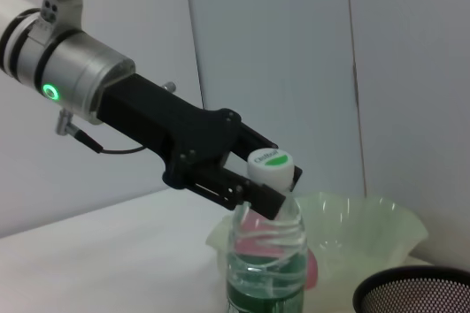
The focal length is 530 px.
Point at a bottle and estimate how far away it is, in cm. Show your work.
Location: (266, 273)
Edges: (229, 240), (305, 240)
Apparent span = 305 − 229 = 76 px
Physical span ≈ 5.4 cm
Depth = focal length × physical span ÷ apparent span = 530 × 5.4 ÷ 76 = 37.7 cm
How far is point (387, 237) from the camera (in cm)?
56.7
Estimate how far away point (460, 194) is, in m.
0.522
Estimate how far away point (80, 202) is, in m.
0.862
